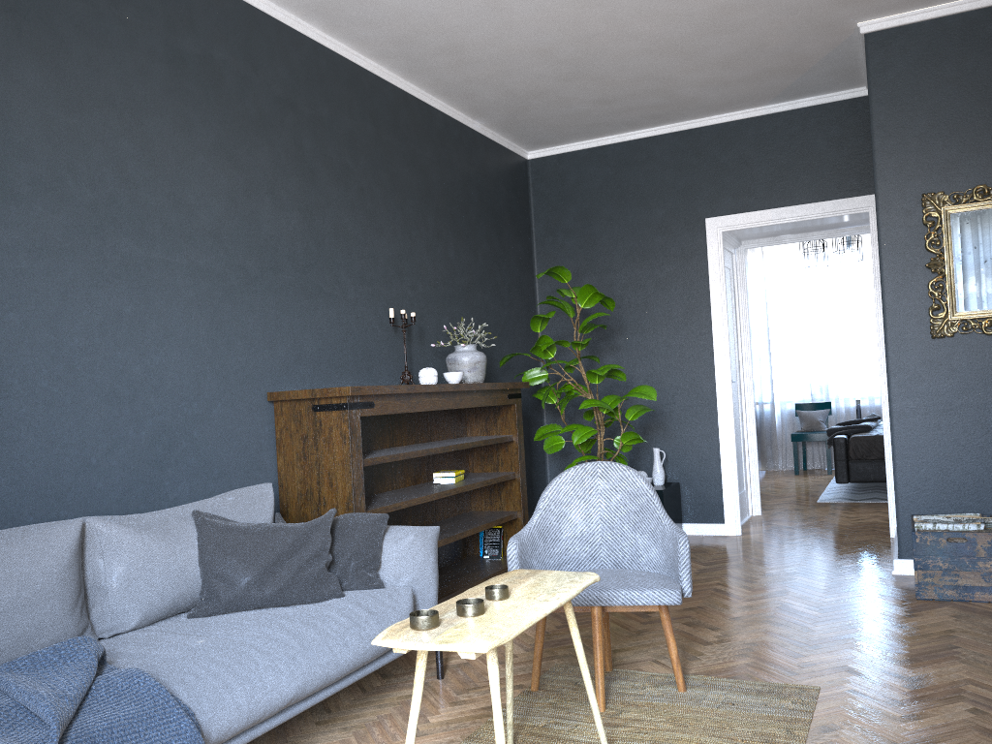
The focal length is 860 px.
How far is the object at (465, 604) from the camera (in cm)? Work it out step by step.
Edge pixels: (410, 626), (509, 592)
True size ≈ 26.6 cm
Size in the image = √((509 - 410)² + (626 - 592)²) = 105 px
Depth = focal length · true size / size in the image = 860 · 26.6 / 105 = 217.9 cm
